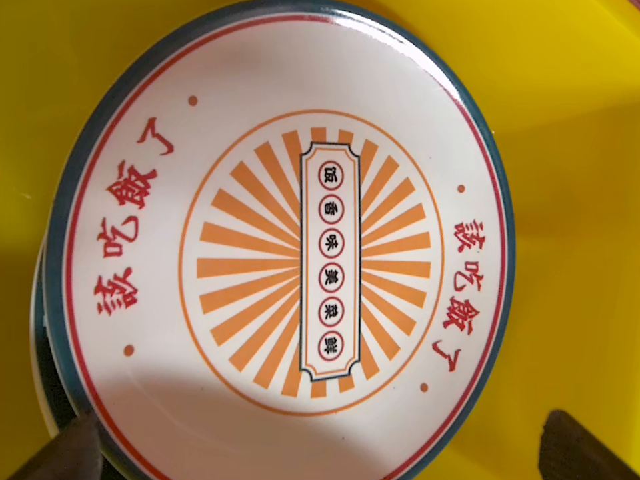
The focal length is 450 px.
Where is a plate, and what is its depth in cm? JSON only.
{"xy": [279, 290], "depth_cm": 17.3}
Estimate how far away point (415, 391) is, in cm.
19.0
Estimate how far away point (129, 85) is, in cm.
14.5
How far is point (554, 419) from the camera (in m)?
0.091
